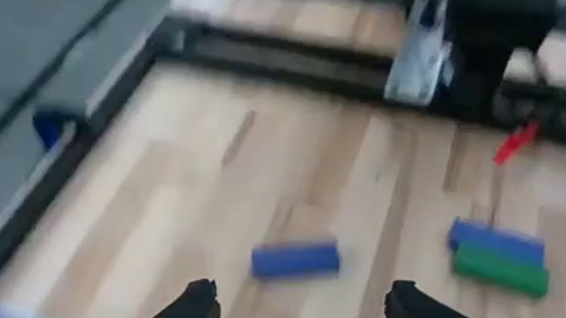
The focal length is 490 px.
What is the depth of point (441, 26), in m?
0.573
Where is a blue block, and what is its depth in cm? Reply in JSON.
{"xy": [512, 244], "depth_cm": 41.6}
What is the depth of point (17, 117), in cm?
183.6
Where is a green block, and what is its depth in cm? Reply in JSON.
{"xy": [485, 265], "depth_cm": 40.7}
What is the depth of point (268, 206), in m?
0.474
